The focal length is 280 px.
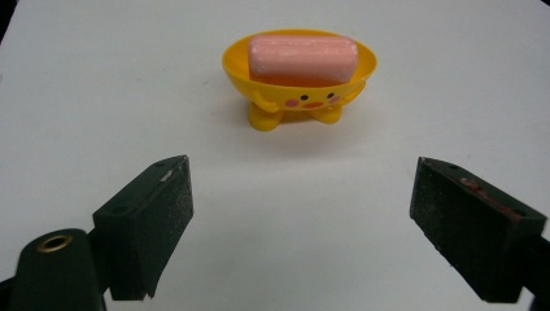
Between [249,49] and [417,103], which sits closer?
[249,49]

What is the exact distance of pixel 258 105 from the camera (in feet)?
0.708

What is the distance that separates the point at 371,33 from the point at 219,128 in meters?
0.256

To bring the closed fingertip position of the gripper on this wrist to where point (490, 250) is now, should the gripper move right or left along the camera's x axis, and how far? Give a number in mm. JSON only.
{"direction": "right", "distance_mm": 42}

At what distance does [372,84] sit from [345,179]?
132mm

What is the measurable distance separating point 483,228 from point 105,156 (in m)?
0.231

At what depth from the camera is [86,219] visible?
0.184 metres

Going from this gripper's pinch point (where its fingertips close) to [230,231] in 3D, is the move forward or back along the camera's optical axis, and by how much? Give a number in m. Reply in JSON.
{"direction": "forward", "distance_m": 0.078}

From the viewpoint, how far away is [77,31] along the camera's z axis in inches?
11.58

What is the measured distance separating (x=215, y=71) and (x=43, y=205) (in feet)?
0.591

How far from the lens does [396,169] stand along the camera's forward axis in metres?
0.241

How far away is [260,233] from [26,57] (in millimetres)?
275

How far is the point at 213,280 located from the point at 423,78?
30.8 cm

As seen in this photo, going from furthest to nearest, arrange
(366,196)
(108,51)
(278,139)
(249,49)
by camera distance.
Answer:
1. (108,51)
2. (278,139)
3. (366,196)
4. (249,49)

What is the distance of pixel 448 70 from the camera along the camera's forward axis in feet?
1.118

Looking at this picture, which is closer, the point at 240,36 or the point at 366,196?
the point at 366,196

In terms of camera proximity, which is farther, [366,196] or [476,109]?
[476,109]

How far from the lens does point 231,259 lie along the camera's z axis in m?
0.181

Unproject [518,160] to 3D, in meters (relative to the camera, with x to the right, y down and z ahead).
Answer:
(0.232, 0.004, 0.267)

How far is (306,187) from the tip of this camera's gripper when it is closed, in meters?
0.108

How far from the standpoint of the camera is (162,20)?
12.80 inches

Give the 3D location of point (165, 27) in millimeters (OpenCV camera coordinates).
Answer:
(-124, -145, 317)

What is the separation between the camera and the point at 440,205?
81mm

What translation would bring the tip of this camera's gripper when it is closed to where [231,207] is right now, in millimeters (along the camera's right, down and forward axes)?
(-41, 30, 88)

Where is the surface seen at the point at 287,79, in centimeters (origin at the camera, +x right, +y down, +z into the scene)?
(0.9, -5.4, 19.9)

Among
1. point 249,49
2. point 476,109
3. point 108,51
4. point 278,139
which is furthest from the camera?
point 476,109

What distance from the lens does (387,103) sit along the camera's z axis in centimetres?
28.9
